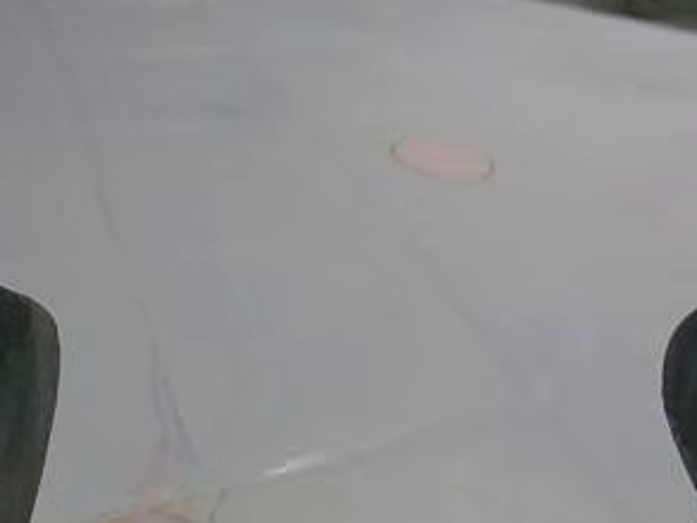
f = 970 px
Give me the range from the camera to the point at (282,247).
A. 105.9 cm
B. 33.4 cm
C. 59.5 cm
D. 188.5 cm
B
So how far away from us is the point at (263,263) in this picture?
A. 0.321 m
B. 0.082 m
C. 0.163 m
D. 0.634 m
A
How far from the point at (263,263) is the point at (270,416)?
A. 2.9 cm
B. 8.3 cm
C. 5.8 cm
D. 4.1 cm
B
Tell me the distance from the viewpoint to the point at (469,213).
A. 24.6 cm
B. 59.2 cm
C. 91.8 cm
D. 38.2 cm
D
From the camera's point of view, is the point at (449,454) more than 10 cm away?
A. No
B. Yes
B
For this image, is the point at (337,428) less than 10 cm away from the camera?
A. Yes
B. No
B
